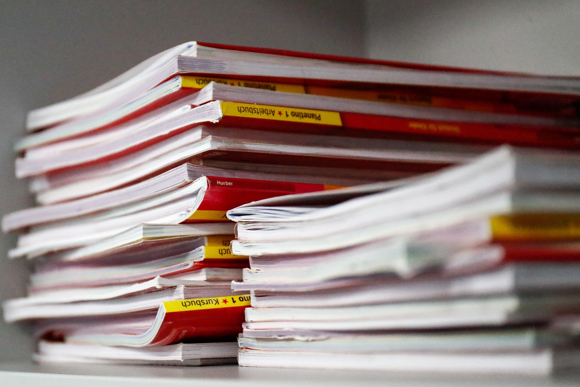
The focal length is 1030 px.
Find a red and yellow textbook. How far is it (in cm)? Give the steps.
Location: (179, 324)
Opposite edges: (66, 341), (248, 306)
Apparent size = √((248 − 66)² + (341 − 306)²) = 185 px
Real size ≈ 9.5 cm
Depth = focal length × real size ÷ apparent size = 1030 × 9.5 ÷ 185 = 52.9 cm
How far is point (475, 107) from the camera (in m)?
0.627
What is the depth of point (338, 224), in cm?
43.4
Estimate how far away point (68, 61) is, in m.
0.709
